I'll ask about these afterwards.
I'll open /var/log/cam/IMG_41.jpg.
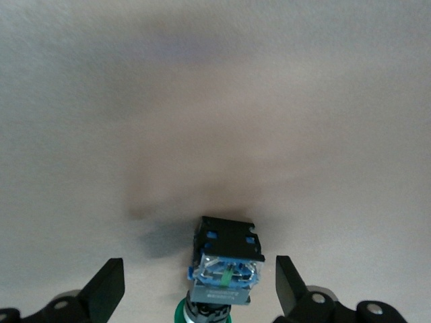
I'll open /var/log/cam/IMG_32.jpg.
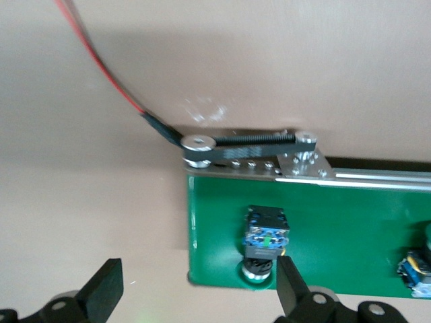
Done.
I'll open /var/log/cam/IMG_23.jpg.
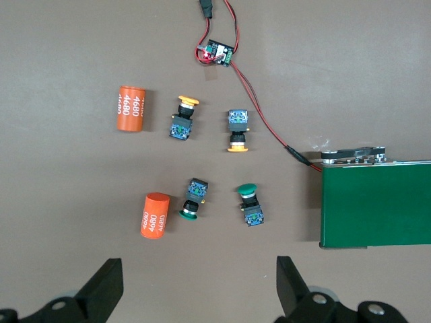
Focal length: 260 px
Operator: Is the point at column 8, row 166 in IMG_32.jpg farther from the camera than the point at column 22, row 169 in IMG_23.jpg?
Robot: No
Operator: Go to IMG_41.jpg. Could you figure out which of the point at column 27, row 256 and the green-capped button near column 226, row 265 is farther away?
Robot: The point at column 27, row 256
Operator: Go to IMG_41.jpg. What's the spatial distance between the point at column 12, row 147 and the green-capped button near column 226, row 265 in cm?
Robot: 11.8 cm
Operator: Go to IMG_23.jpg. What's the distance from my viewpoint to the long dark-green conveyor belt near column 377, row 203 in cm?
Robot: 44.9 cm
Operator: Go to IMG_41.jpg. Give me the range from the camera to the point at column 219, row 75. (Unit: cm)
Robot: 11.2 cm
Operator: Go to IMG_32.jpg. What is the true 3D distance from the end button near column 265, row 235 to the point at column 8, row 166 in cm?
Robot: 31.2 cm
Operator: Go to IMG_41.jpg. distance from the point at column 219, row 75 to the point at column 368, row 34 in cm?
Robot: 6.5 cm
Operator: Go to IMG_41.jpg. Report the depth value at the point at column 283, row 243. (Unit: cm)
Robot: 16.8 cm
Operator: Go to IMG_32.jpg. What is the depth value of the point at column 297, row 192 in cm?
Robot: 23.0 cm
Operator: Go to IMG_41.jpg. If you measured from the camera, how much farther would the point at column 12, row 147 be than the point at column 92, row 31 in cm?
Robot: 2.1 cm
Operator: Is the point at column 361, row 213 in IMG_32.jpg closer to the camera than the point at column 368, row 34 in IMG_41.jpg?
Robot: No
